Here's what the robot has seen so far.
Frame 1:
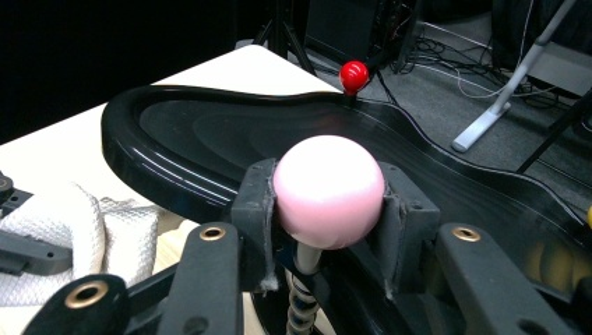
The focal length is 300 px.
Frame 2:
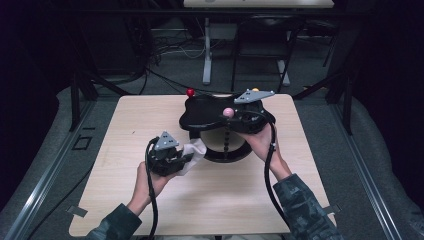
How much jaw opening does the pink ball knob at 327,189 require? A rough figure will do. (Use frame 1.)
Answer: 29 mm
